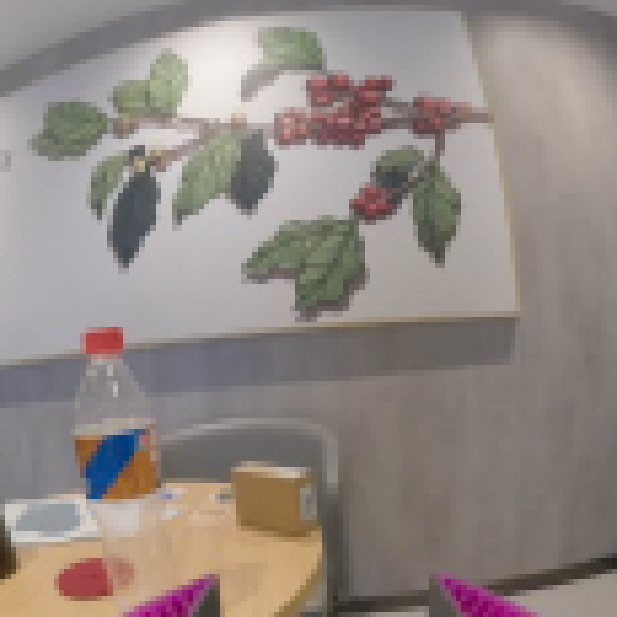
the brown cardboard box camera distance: 1.7 feet
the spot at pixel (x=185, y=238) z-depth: 4.9 feet
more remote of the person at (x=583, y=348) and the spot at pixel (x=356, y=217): Not in view
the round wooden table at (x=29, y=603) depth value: 1.1 feet
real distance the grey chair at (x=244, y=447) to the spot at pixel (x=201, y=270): 1.9 feet
